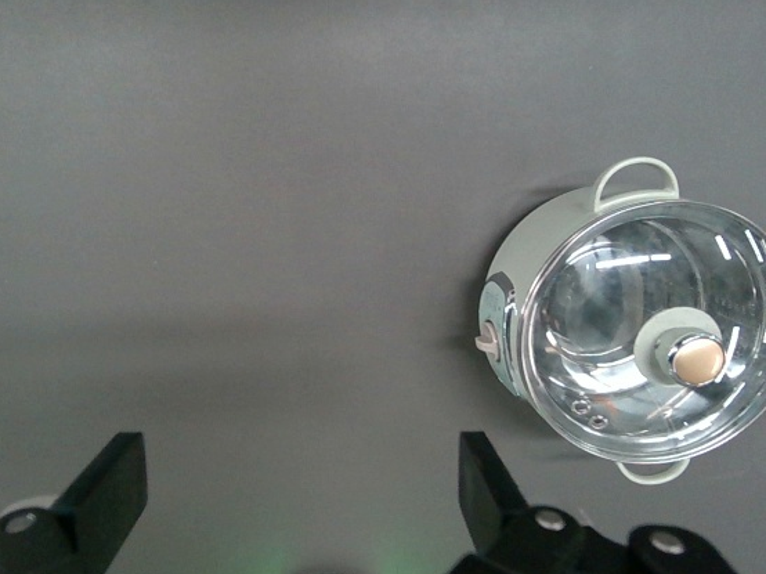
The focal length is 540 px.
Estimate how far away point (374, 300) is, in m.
0.599
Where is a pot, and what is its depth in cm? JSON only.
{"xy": [622, 298], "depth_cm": 53.8}
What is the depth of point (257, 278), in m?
0.596
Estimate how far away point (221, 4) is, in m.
0.539
